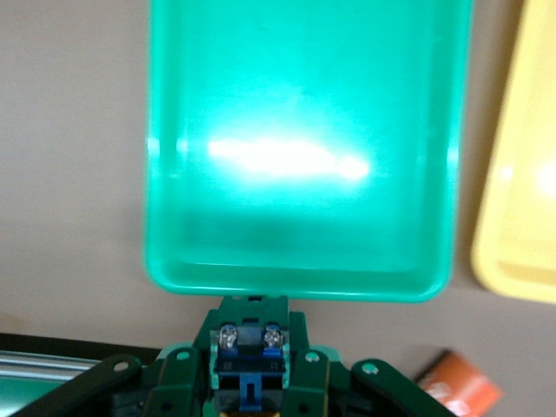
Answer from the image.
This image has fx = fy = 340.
Give the depth of the green tray @ (300, 148) relative to the camera. Roughly is fine.
roughly 293 mm
Answer this for the image: the point at (267, 353) closer to the camera than the point at (107, 85)?
yep
What distance separates the point at (268, 334) from the camera? Roughly is fine.
roughly 118 mm
Please identify which of the point at (33, 380) and the point at (80, 21) is nearest the camera.
the point at (33, 380)
How far does the point at (107, 85) sit from the green tray @ (300, 148)? Roughly is fine.
roughly 175 mm
How far is the point at (424, 145) away from the point at (125, 113)? Roughly is fine.
roughly 262 mm
What's the z-distance of the point at (125, 113) from the camera? Roughly is fine.
roughly 289 mm
What's the as-the-crow-flies distance from the point at (267, 353) to the point at (268, 334)? Roughly is fine.
roughly 7 mm
